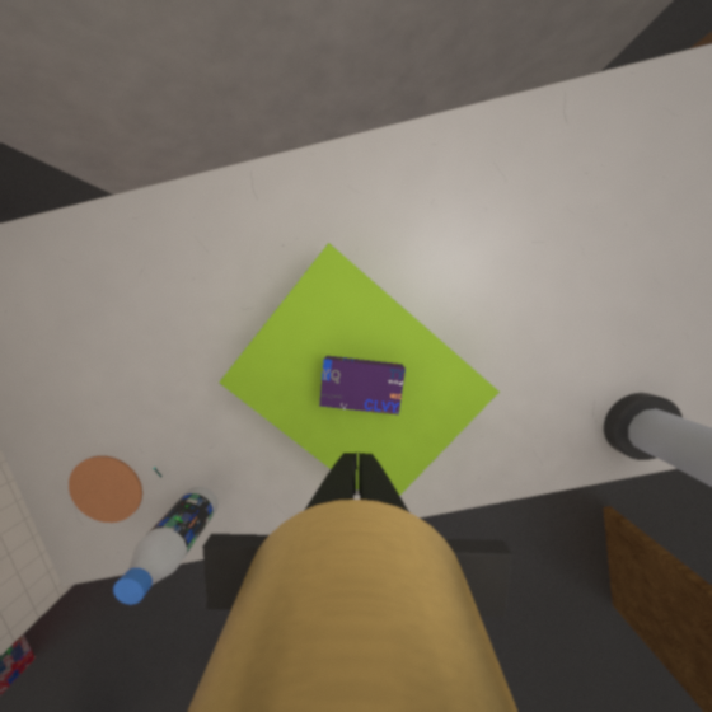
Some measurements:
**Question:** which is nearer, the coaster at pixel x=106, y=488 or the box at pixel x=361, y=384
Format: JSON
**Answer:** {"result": "box"}

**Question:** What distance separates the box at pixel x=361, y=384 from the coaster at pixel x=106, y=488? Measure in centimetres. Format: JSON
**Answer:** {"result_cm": 41.9}

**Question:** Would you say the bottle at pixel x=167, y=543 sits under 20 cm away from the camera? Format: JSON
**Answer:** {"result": false}

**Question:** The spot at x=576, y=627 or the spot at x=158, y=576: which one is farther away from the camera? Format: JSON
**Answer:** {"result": "spot at x=576, y=627"}

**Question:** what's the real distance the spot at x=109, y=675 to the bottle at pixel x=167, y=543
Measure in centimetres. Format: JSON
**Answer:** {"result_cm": 207.4}

